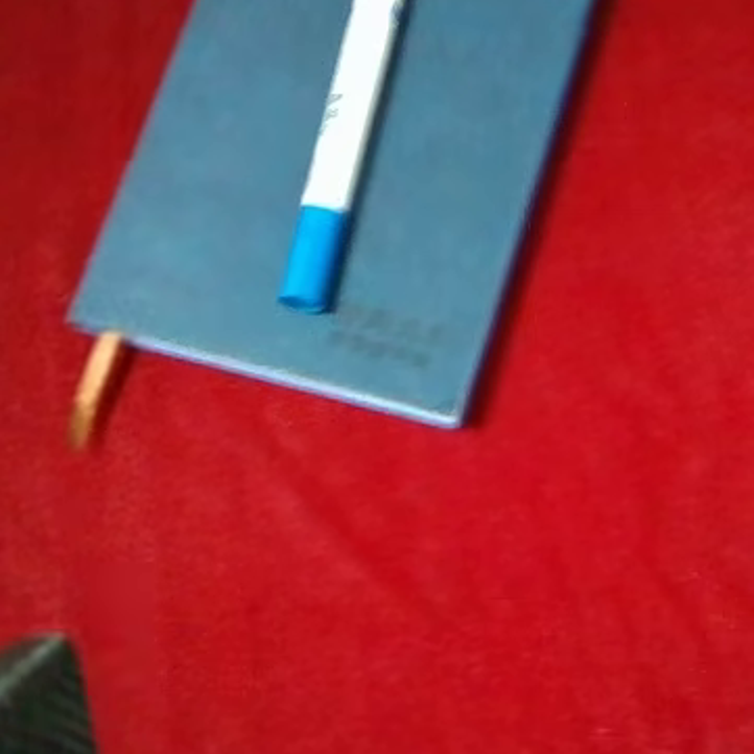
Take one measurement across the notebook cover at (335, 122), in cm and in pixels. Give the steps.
Actual span ~ 15.0 cm
Edge pixels: (167, 70), (536, 184)
Span in the image = sqrt((536 - 167)**2 + (184 - 70)**2) = 386 px
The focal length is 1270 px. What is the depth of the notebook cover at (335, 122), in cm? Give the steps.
Depth = focal length * actual span / span in the image = 1270 * 15.0 / 386 = 49.4 cm
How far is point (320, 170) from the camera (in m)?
0.46
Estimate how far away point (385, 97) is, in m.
0.48
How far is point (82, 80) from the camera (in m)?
0.52
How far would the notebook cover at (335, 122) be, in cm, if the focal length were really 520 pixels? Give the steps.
Depth = focal length * actual span / span in the image = 520 * 15.0 / 386 = 20.2 cm
